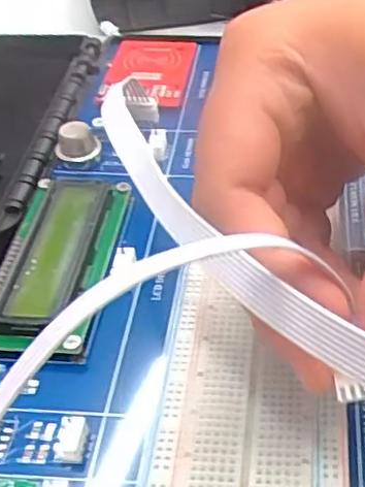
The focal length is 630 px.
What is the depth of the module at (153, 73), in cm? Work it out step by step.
Edges: (97, 101), (196, 44)
Physical size ≈ 5.8 cm
Size in the image = √((196 - 97)² + (101 - 44)²) = 114 px
Depth = focal length · physical size / size in the image = 630 · 5.8 / 114 = 32.1 cm
